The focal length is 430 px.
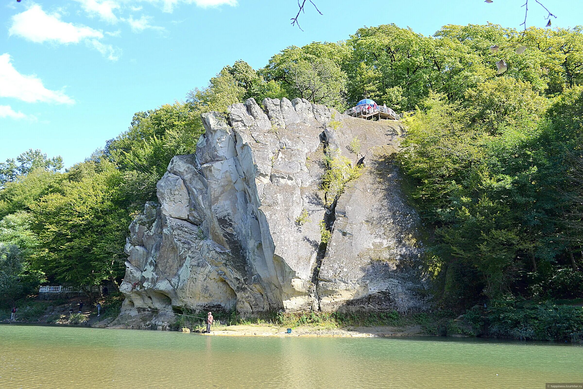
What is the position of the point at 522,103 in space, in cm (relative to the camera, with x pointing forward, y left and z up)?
(2853, -1537, 603)

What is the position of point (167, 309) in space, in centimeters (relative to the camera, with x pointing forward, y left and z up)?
(2941, 850, -792)

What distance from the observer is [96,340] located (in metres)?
18.9

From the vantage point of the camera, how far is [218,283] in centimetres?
2678

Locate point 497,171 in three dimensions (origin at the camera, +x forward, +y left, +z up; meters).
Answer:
(22.30, -10.74, 1.18)

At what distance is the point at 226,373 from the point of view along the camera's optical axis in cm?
1085

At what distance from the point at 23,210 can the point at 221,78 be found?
1295 inches

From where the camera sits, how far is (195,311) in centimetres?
2730

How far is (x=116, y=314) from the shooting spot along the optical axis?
1278 inches

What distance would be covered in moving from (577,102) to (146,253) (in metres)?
27.4

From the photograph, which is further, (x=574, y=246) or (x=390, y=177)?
(x=390, y=177)

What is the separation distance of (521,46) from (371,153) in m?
26.0

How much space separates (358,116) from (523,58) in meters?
14.5

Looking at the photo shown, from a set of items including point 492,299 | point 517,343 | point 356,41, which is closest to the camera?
point 517,343

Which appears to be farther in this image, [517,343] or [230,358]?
[517,343]

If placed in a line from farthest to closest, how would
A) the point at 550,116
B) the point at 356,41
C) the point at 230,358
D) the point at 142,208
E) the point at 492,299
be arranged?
the point at 356,41 > the point at 142,208 > the point at 550,116 > the point at 492,299 > the point at 230,358

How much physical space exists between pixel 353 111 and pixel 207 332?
21669mm

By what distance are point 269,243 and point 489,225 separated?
11297 millimetres

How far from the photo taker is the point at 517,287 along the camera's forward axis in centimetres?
2281

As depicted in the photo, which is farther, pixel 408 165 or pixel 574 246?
pixel 408 165

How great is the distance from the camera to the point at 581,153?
1933cm

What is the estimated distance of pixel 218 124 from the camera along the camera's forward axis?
2848 centimetres

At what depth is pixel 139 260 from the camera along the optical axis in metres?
30.6
